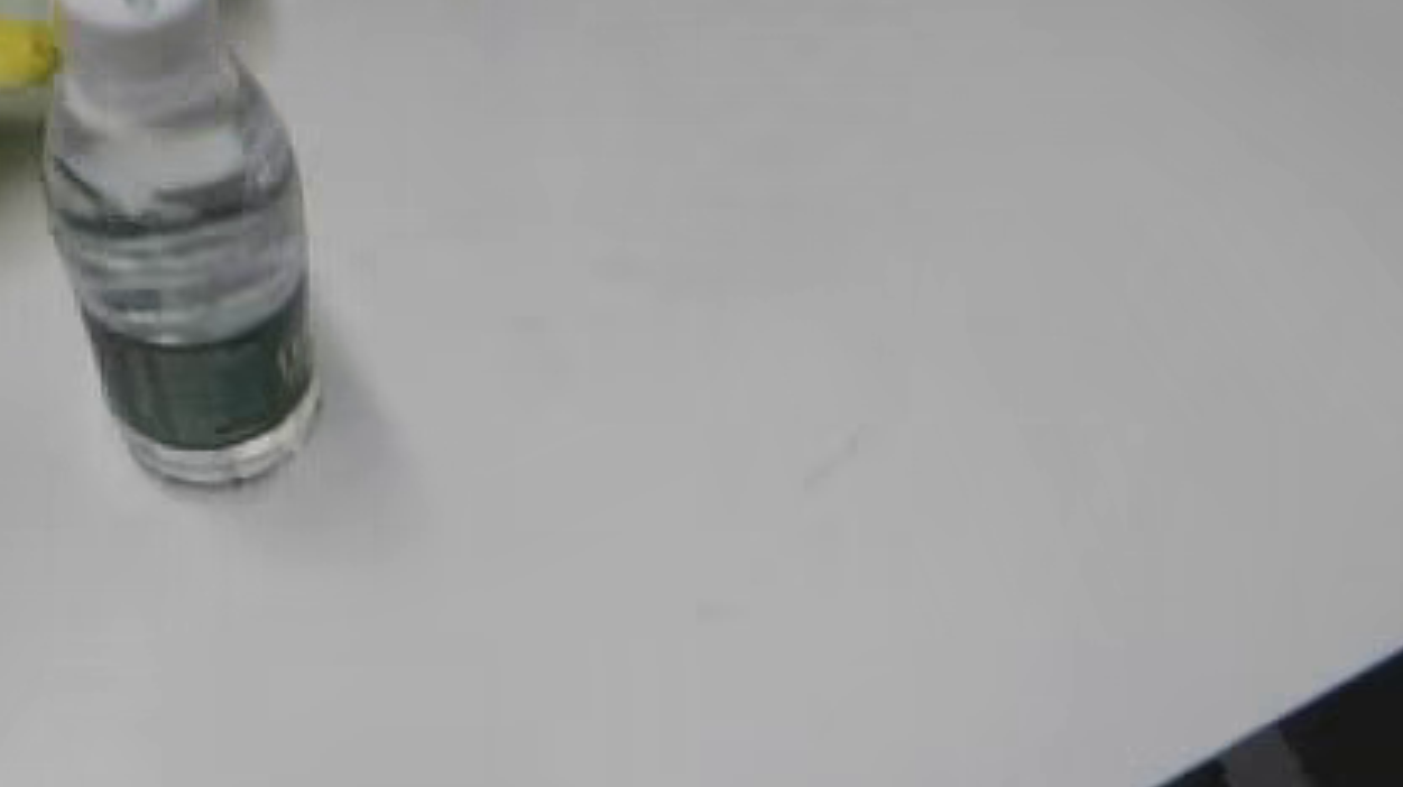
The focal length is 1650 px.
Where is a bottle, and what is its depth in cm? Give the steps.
Location: (173, 193)
Edge pixels: (52, 228), (293, 167)
Span in pixels = √((293 − 52)² + (228 − 167)²) = 249 px
True span ≈ 5.4 cm
Distance = focal length × true span ÷ span in pixels = 1650 × 5.4 ÷ 249 = 35.8 cm
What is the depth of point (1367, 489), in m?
0.48
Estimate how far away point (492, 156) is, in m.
0.52
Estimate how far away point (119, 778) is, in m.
0.42
